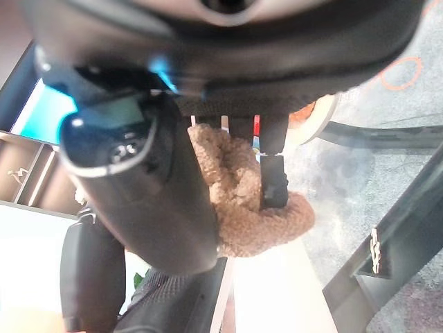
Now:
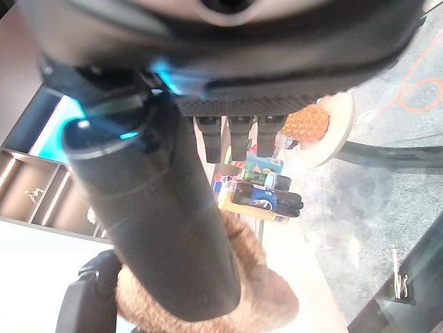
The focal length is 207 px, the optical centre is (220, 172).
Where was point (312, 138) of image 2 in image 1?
[299, 117]
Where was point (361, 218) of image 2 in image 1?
[343, 196]
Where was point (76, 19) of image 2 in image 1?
on the gripper
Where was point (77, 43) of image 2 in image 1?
on the gripper
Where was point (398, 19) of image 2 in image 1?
on the gripper
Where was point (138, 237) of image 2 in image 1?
on the gripper
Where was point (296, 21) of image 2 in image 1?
on the gripper
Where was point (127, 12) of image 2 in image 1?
on the gripper
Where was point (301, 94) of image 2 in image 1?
on the gripper
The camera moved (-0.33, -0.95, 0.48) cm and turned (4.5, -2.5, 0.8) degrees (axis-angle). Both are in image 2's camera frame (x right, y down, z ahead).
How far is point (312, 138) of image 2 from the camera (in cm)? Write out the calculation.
Match in image 1: (299, 117)
Lens distortion: small
Corrected for the turn = (299, 117) rotated by (-4.5, 2.5, -0.8) degrees = (307, 132)
Shift in y = 132 − 138 = -6 px, too small to triangulate
Depth by eye ≈ 47.1 cm
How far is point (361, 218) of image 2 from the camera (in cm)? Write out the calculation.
Match in image 1: (343, 196)
Lens distortion: small
Corrected for the turn = (343, 196) rotated by (-4.5, 2.5, -0.8) degrees = (358, 212)
Shift in y = 212 − 218 = -6 px, too small to triangulate
Depth by eye ≈ 40.7 cm
